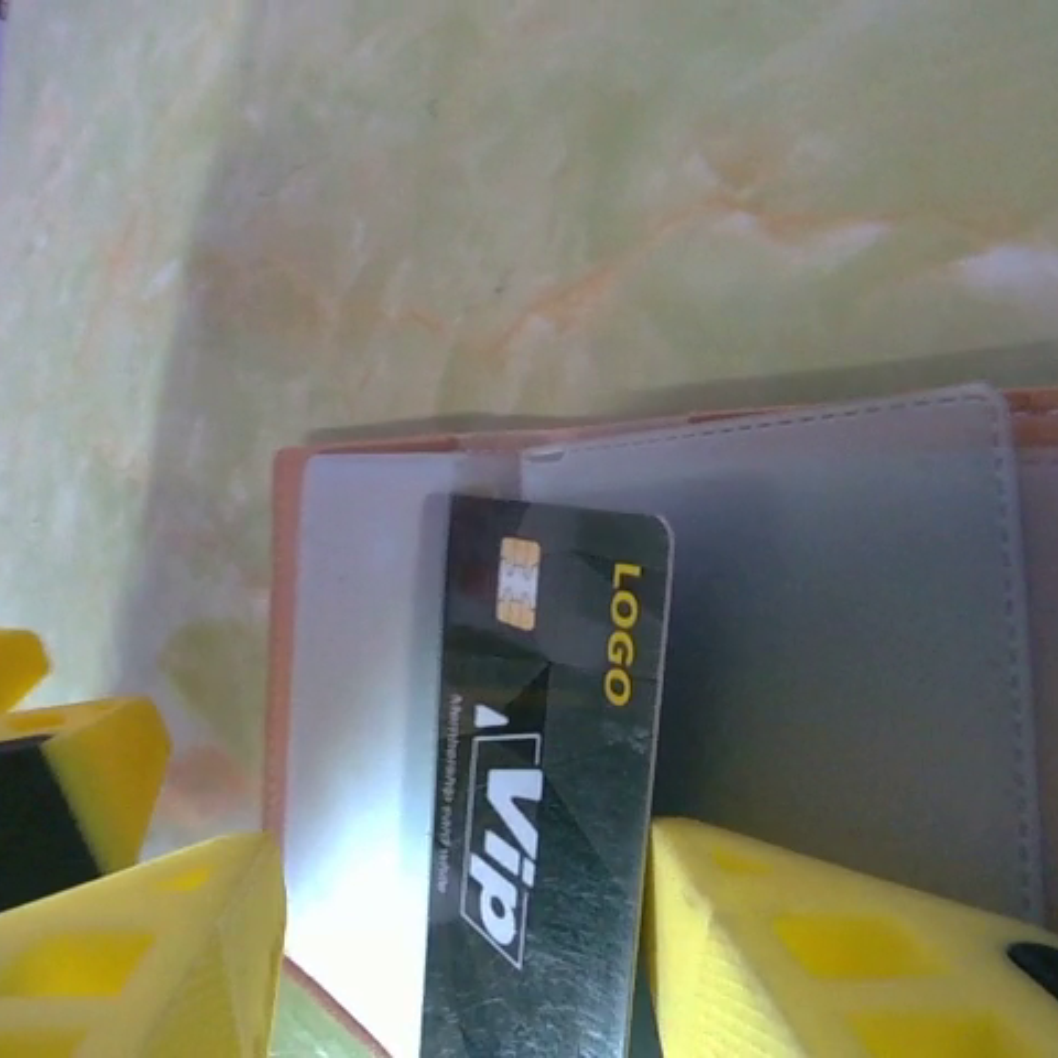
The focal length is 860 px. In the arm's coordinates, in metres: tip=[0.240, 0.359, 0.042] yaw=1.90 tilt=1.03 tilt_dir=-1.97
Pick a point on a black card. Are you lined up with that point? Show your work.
Black card: at (545, 750)
Going straight down, the gripper lands at: (544, 850)
Error right in the picture ≈ 0.001 m
Error up in the picture ≈ 0.012 m
Picture right, in the arm's axes = (cos(yaw), sin(yaw)) = (cos(1.90), sin(1.90)) = (-0.323, 0.946)
Picture up, in the arm's axes = (-sin(yaw), cos(yaw)) = (-0.946, -0.323)
Move = error right × picture right + error up × picture up = 0.001 × (-0.323, 0.946) + 0.012 × (-0.946, -0.323) = (-0.012, -0.003) m
New position = tip + move = (0.240, 0.359) + (-0.012, -0.003) = (0.228, 0.356) m
Length of the move = √((-0.012)² + (-0.003)²) = 0.012 m
Lined up (within 0.02 m)? 0.012 < 0.02, so yes
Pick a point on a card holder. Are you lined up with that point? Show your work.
Card holder: at (814, 618)
Going straight down, the gripper lands at: (544, 850)
Error right in the picture ≈ 0.028 m
Error up in the picture ≈ 0.025 m
Picture right, in the arm's axes = (cos(yaw), sin(yaw)) = (cos(1.90), sin(1.90)) = (-0.323, 0.946)
Picture up, in the arm's axes = (-sin(yaw), cos(yaw)) = (-0.946, -0.323)
Move = error right × picture right + error up × picture up = 0.028 × (-0.323, 0.946) + 0.025 × (-0.946, -0.323) = (-0.033, 0.018) m
New position = tip + move = (0.240, 0.359) + (-0.033, 0.018) = (0.207, 0.377) m
Length of the move = √((-0.033)² + 0.018²) = 0.038 m
Lined up (within 0.02 m)? 0.038 ≥ 0.02, so no
